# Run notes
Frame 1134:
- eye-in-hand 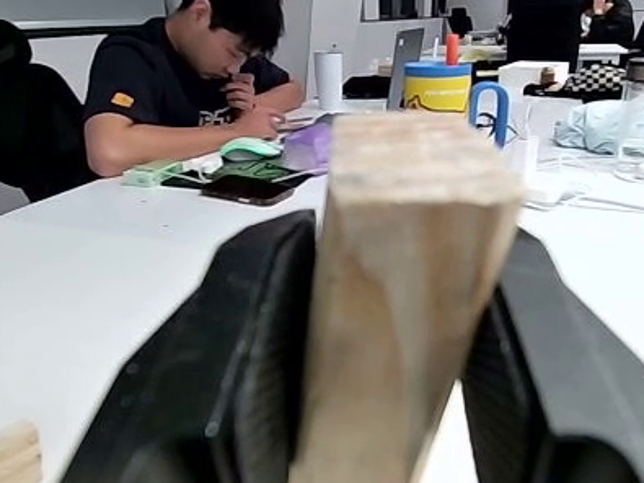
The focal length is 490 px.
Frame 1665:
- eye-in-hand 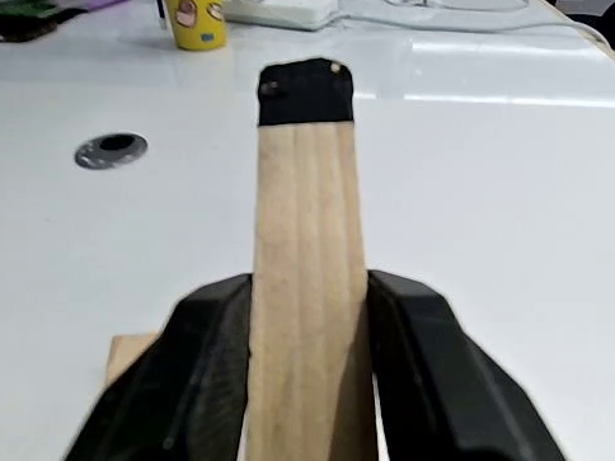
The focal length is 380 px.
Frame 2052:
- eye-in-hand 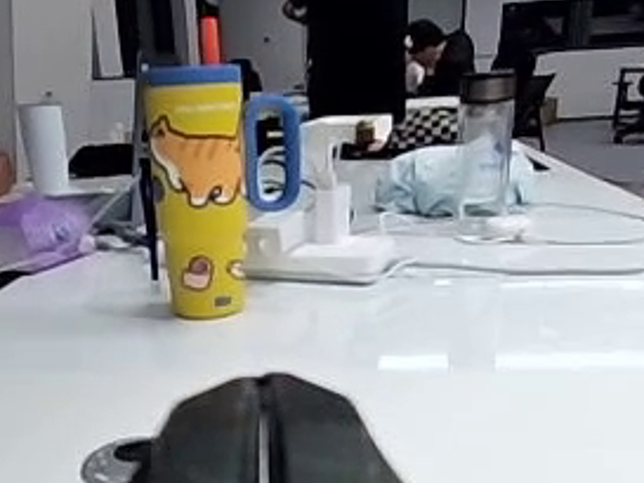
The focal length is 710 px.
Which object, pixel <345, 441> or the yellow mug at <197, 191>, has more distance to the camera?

The yellow mug at <197, 191>.

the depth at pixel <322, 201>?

Approximately 78.3 cm.

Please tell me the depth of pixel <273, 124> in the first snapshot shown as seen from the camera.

Approximately 112.4 cm.

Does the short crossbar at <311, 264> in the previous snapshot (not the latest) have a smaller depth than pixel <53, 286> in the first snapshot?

Yes.

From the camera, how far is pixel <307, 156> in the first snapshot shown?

Approximately 86.7 cm.

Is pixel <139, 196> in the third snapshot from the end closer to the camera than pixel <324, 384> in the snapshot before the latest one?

No.

